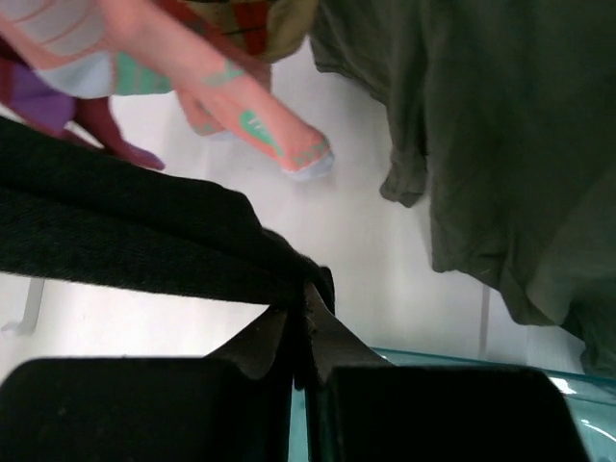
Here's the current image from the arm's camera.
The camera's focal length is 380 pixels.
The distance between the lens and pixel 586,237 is 0.132 metres.
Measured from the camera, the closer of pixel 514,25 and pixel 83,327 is pixel 514,25.
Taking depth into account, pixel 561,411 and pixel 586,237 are 0.126 metres apart.
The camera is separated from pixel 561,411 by 0.032 metres.
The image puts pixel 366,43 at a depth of 0.278 metres.
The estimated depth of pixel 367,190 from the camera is 0.395 metres.
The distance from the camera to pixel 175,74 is 0.222 metres.
